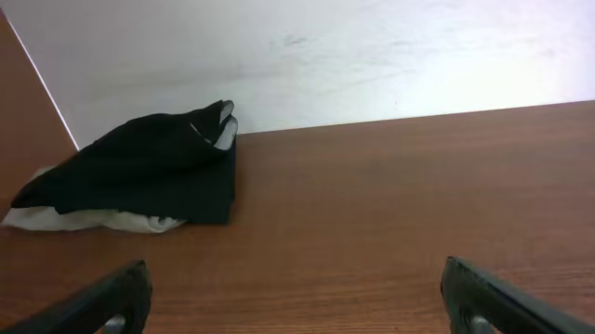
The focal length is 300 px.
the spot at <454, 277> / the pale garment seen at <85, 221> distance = 0.49 metres
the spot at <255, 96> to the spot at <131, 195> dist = 0.31 metres
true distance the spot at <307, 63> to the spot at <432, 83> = 0.24 metres
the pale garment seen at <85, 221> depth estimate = 0.43 metres
